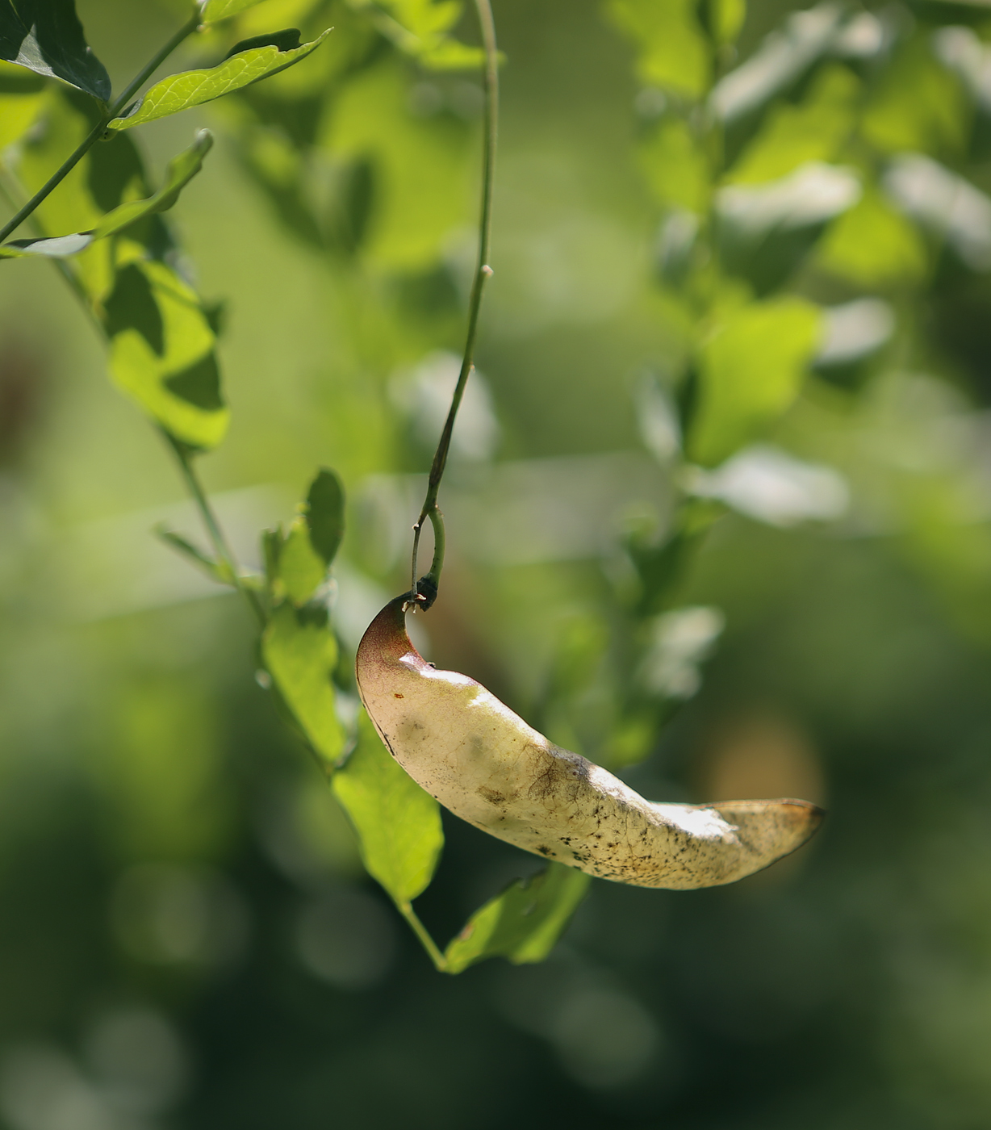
Operator: Please give distance of the small oval leaf near (215,81) from the seed pod near (554,780). Answer in a sentence.
Robot: A straight line from the small oval leaf near (215,81) to the seed pod near (554,780) would be 110 millimetres long.
Operator: Out of the spot at (695,281) and the seed pod near (554,780), which one is the farther away? Answer in a sentence.
Robot: Comparing how far the spot at (695,281) and the seed pod near (554,780) are from the camera, the farther is the spot at (695,281).
Operator: camera to the small oval leaf near (215,81) distance pls
Answer in a sentence.
Robot: The distance between the lens and the small oval leaf near (215,81) is 222 millimetres.
Operator: Depth to the spot at (410,680), please. Answer in a sentence.
Robot: The distance from the camera to the spot at (410,680) comes out to 233 millimetres.
Operator: What depth does the camera see the spot at (679,864) at? Answer in a sentence.
Robot: The spot at (679,864) sits 245 millimetres from the camera.
Operator: How far back from the lens is the spot at (699,478)? Answer in a sentence.
Robot: The depth of the spot at (699,478) is 330 millimetres.
